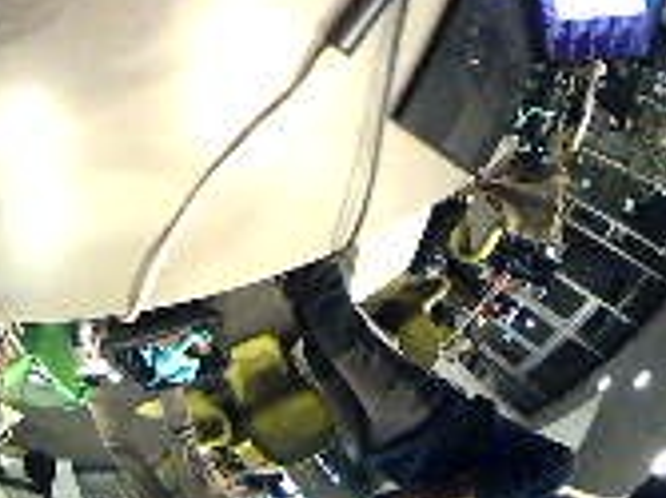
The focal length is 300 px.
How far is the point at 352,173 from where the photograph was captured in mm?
282

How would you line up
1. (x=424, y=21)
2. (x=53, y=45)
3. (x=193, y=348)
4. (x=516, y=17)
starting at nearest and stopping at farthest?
(x=53, y=45), (x=424, y=21), (x=516, y=17), (x=193, y=348)

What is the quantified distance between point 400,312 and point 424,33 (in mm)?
2616

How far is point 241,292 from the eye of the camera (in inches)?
62.65

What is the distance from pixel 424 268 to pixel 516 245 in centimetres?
246.7

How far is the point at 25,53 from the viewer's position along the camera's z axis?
67 mm

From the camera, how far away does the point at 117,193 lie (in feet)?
0.494

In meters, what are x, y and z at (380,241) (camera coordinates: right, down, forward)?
(0.201, -0.028, 1.352)

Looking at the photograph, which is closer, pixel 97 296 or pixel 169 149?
pixel 169 149

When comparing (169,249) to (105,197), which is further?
(169,249)

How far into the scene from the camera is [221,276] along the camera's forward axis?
0.874 feet

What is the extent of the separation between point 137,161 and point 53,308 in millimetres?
152

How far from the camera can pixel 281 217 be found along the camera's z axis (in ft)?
0.845

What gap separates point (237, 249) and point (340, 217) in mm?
114

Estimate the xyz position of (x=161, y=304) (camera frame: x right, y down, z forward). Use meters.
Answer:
(-0.139, 0.059, 0.248)

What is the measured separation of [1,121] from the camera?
0.081 meters

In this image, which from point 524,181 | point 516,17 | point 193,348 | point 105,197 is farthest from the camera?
point 193,348

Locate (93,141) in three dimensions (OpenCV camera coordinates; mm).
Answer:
(-124, -43, 119)

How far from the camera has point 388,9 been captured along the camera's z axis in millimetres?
179

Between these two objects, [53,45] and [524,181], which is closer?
[53,45]

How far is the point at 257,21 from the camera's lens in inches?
4.95

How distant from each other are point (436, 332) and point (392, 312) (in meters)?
0.461

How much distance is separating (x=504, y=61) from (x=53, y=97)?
48.6cm
